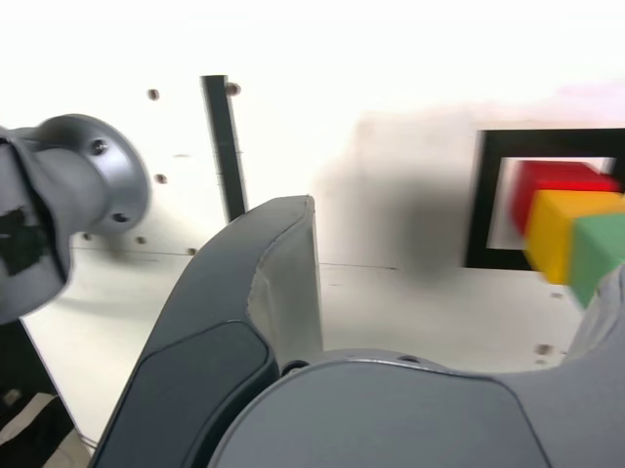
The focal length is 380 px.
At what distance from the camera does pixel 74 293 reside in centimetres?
40.1

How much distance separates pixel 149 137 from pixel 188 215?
7.0 cm

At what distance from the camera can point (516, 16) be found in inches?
8.54

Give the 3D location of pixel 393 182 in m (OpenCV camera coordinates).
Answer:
(0.061, -0.038, 0.277)

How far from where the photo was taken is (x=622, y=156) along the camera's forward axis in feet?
0.785

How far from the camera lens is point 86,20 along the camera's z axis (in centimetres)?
26.6

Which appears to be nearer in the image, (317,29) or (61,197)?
(317,29)

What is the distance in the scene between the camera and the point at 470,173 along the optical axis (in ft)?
0.862

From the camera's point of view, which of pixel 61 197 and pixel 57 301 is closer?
pixel 61 197

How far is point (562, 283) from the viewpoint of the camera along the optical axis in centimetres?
19.6

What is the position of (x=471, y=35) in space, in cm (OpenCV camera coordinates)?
(9.6, -11.9, 22.5)

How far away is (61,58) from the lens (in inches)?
11.13

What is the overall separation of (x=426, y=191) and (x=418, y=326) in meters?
0.125

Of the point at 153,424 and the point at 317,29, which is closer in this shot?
the point at 153,424

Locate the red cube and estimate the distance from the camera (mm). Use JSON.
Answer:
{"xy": [557, 185], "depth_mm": 219}

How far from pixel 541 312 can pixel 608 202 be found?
0.444 ft

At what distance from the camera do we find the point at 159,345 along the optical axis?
0.073 metres

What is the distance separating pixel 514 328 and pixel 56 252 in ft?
1.156
